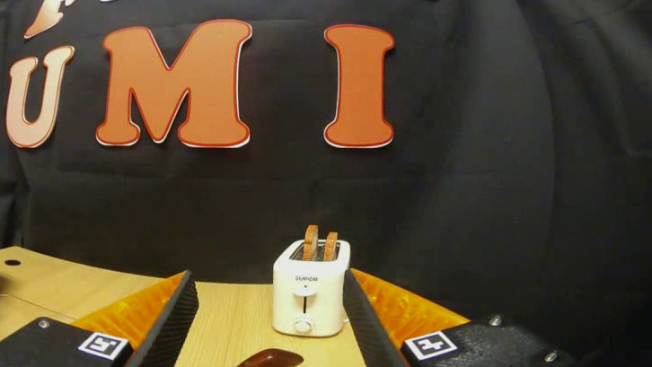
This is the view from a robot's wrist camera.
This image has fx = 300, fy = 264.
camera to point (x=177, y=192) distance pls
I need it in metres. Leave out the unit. 0.560
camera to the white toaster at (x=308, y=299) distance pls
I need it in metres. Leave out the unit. 0.413
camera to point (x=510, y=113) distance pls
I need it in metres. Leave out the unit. 0.556
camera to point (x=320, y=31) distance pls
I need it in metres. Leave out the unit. 0.552
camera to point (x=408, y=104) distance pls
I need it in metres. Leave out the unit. 0.614
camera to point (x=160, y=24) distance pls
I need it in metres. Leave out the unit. 0.482
